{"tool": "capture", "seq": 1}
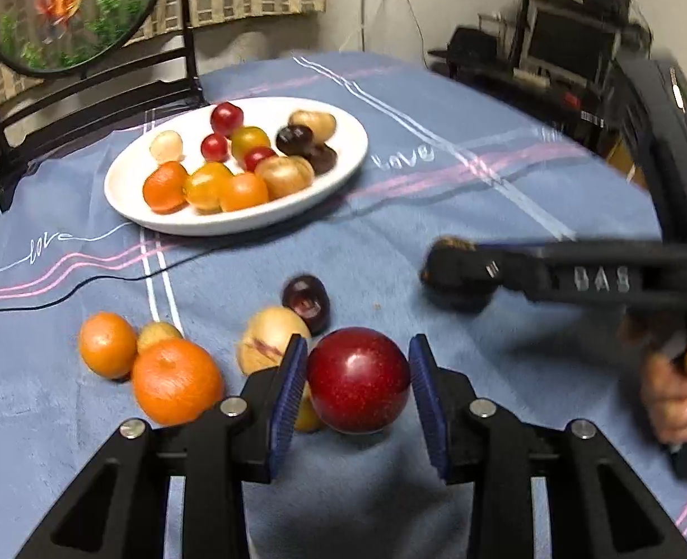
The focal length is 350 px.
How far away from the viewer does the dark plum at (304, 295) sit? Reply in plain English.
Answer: In camera coordinates, the dark plum at (304, 295) has a depth of 7.2 in.
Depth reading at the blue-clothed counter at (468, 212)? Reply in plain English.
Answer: In camera coordinates, the blue-clothed counter at (468, 212) has a depth of 10.6 in.
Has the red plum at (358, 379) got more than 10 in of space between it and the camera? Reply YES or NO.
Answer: NO
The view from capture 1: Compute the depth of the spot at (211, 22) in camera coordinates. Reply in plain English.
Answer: Along the camera's viewing axis, the spot at (211, 22) is 29.7 in out.
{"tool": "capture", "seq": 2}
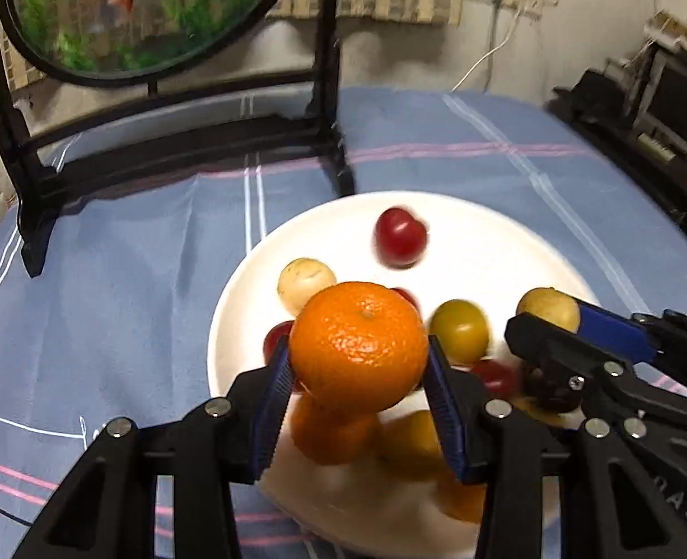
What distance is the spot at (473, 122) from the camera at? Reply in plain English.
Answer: Looking through the camera, the spot at (473, 122) is about 16.5 in away.
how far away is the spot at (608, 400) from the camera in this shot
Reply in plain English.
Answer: In this image, the depth of the spot at (608, 400) is roughly 2.8 in.
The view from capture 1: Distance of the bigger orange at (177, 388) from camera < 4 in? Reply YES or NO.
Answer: NO
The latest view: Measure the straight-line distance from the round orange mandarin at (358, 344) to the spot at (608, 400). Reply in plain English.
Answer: As the crow flies, the round orange mandarin at (358, 344) to the spot at (608, 400) is 3.0 in.
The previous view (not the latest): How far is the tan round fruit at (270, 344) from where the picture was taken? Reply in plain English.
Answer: The range from the camera to the tan round fruit at (270, 344) is 6.1 in.
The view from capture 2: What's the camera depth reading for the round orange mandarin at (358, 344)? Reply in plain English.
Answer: The round orange mandarin at (358, 344) lies at roughly 3.9 in from the camera.
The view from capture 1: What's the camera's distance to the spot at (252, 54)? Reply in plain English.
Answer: The z-distance from the camera to the spot at (252, 54) is 37.7 in.
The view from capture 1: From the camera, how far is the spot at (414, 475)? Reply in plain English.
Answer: The range from the camera to the spot at (414, 475) is 5.5 in.
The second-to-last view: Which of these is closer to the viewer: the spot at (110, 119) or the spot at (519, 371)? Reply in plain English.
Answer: Between the spot at (110, 119) and the spot at (519, 371), the lens is nearest to the spot at (519, 371).
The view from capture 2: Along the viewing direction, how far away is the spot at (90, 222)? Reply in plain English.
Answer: The spot at (90, 222) lies at roughly 11.1 in from the camera.
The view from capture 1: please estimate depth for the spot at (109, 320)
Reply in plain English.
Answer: The spot at (109, 320) appears at a camera distance of 6.4 in.
